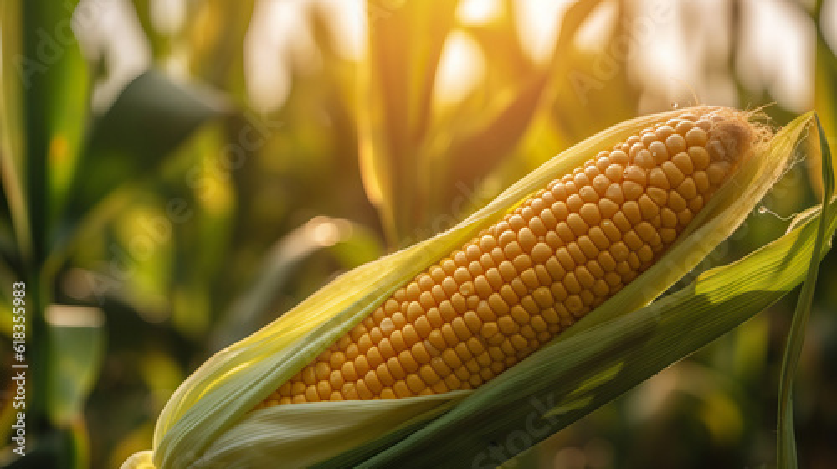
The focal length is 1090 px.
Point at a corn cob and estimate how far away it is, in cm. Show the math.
Location: (533, 268)
Edge pixels: (258, 406), (750, 128)
Size in pixels = √((750 − 258)² + (406 − 128)²) = 565 px
True size ≈ 17.0 cm
Distance from the camera = focal length × true size ÷ size in pixels = 1090 × 17.0 ÷ 565 = 32.8 cm
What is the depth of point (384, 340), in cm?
33.9
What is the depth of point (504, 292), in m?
0.327
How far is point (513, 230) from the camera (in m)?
0.334
